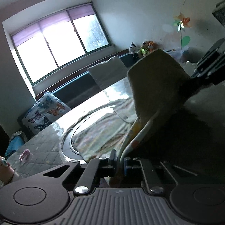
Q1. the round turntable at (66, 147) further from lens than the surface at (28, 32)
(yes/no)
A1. No

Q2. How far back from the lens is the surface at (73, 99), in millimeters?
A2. 1902 mm

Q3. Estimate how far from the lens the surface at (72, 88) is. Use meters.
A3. 1.887 m

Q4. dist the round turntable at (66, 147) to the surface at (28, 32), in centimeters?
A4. 295.9 cm

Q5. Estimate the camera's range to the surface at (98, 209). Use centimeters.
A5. 4.4 cm

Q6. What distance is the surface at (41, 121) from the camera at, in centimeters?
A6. 146.1 cm

